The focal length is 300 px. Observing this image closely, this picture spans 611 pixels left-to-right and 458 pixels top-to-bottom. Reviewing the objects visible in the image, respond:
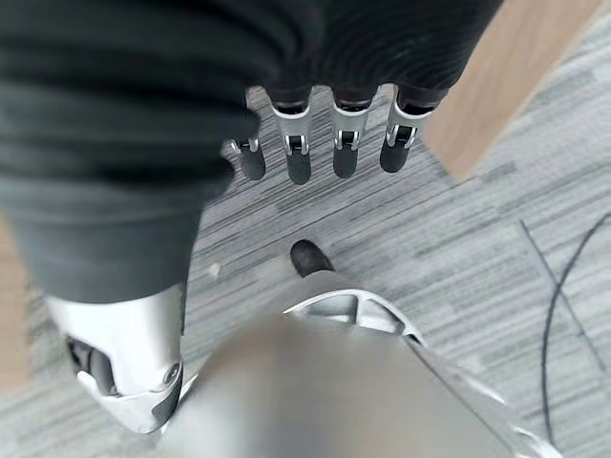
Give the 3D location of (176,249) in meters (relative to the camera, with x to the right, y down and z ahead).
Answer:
(-0.024, 0.002, 0.064)

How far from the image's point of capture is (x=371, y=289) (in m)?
0.610

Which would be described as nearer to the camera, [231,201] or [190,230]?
[190,230]

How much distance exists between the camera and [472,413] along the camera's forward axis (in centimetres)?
11.7

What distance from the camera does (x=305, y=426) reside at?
9.6cm

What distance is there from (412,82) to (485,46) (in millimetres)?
370

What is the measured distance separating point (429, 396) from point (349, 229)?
0.527m

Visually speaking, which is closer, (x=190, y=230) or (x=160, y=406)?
(x=190, y=230)

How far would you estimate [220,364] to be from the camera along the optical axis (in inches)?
5.34

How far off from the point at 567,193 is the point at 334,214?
0.437 metres

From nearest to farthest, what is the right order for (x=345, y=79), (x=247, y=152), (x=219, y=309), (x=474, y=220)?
1. (x=345, y=79)
2. (x=247, y=152)
3. (x=474, y=220)
4. (x=219, y=309)

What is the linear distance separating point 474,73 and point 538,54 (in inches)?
3.53

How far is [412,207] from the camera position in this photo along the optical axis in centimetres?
61.3

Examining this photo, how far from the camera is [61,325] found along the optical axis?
0.216ft

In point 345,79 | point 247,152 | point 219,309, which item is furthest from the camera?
point 219,309

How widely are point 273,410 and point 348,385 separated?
0.096 ft

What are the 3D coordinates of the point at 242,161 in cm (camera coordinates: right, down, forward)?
(-2.7, -4.5, 17.0)

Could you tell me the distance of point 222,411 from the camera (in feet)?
0.357

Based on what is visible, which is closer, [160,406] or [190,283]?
[160,406]

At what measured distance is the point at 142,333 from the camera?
0.069m

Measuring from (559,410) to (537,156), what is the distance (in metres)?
0.473

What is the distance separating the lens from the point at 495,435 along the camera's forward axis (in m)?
0.110

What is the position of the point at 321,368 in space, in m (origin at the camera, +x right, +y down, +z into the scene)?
(0.013, 0.051, 0.123)
